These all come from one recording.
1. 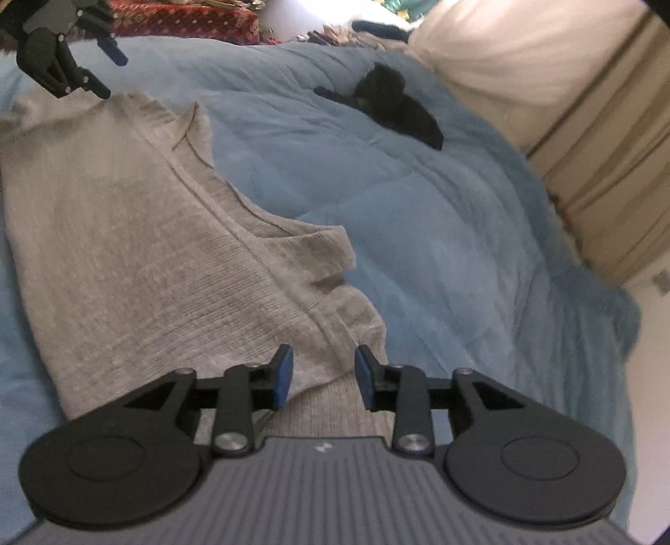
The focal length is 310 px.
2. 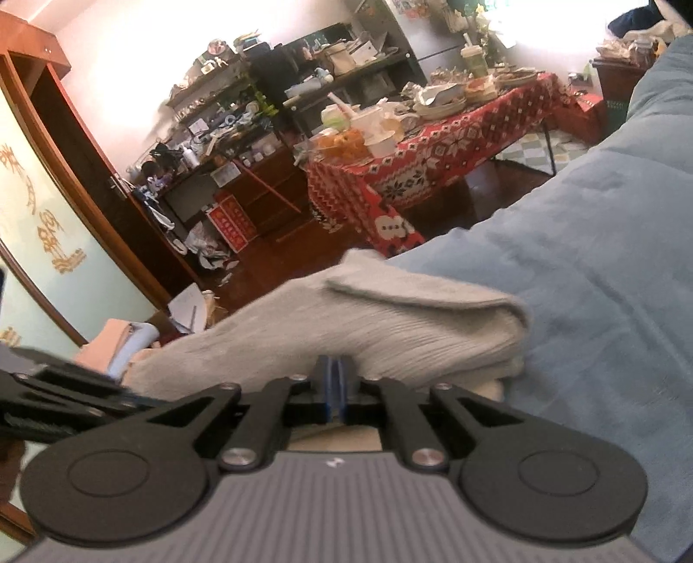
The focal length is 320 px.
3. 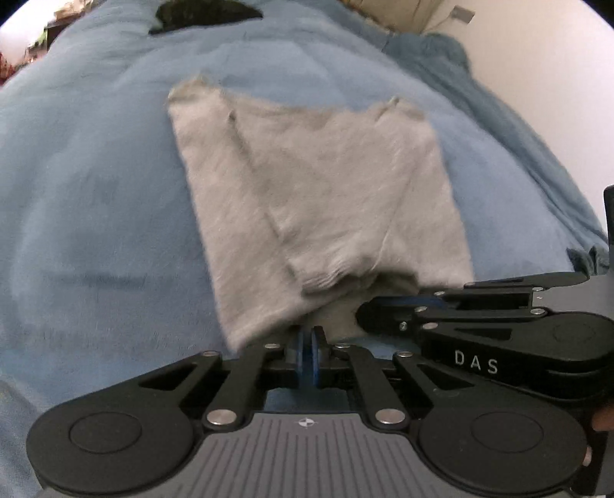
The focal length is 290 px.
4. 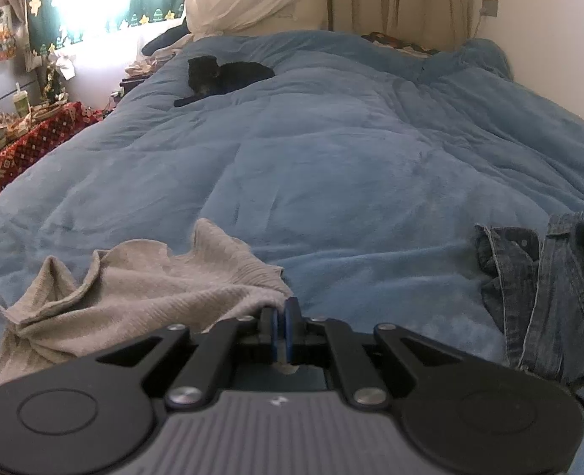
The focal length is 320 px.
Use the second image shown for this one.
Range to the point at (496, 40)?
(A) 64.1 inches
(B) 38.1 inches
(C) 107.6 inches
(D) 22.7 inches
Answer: (A)
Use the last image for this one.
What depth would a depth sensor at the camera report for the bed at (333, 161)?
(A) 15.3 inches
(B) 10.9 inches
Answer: (A)
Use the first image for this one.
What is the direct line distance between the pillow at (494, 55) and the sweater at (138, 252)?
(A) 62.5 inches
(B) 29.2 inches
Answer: (A)
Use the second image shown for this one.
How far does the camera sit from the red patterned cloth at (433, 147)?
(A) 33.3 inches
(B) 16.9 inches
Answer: (A)
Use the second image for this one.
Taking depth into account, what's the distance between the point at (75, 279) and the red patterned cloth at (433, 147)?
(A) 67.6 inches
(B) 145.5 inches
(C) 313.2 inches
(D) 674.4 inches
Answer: (A)
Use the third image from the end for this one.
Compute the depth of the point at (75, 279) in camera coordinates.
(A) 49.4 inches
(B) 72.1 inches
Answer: (A)
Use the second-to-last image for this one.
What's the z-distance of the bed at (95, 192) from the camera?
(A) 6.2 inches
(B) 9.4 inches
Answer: (A)
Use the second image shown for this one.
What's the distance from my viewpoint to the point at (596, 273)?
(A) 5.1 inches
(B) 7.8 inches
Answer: (B)
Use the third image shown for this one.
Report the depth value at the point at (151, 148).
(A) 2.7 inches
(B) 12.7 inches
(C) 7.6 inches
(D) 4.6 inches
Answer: (C)
